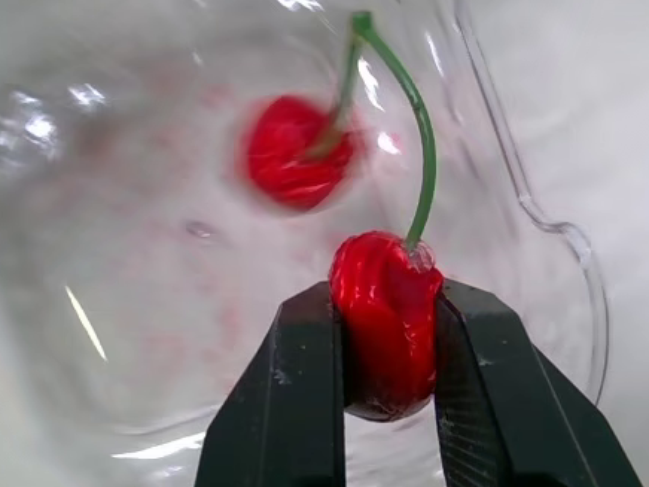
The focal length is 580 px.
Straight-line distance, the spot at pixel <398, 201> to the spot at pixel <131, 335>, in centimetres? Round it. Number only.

10

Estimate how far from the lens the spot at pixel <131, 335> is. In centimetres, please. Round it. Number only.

19

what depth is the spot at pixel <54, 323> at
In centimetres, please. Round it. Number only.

18

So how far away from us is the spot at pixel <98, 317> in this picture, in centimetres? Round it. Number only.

19

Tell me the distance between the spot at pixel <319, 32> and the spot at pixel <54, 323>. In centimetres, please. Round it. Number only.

13

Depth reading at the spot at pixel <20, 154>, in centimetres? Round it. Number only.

18

